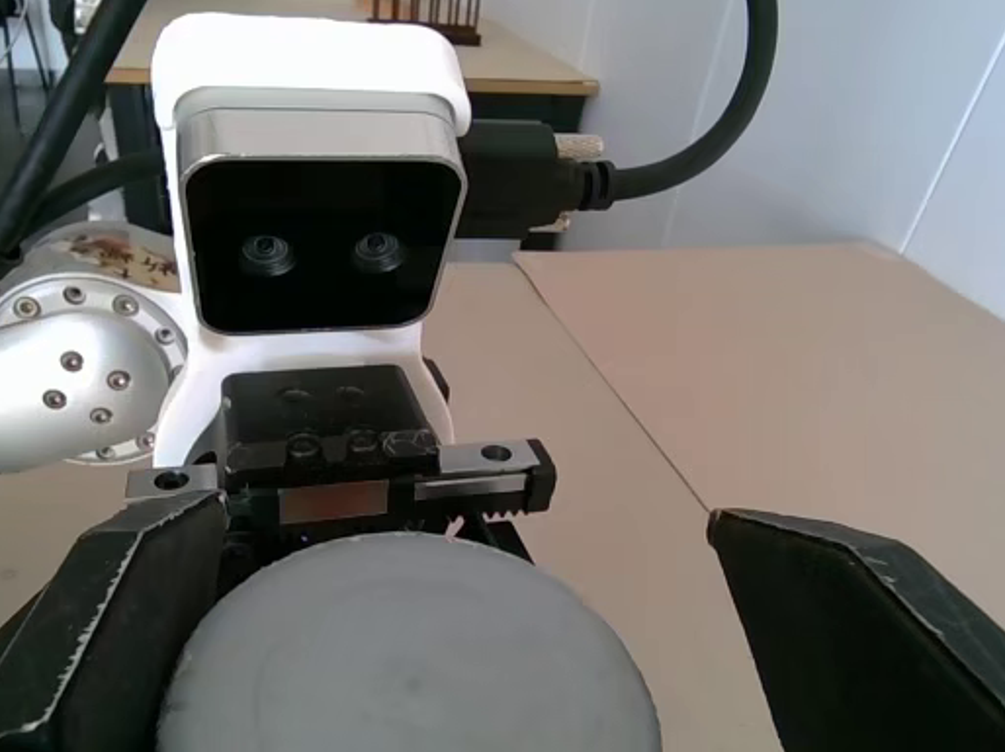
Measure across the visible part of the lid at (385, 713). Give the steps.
Real span: about 4.7 cm
Edge pixels: (164, 699), (658, 731)
Span in the image = sqrt((658 - 164)^2 + (731 - 699)^2) = 495 px
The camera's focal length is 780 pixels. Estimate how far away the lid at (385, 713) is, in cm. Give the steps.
Depth = focal length * real span / span in the image = 780 * 4.7 / 495 = 7.4 cm
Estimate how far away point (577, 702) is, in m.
0.07
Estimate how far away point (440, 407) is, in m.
0.16
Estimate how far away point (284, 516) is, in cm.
13.0
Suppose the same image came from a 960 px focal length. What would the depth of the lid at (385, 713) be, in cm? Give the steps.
Depth = focal length * real span / span in the image = 960 * 4.7 / 495 = 9.1 cm
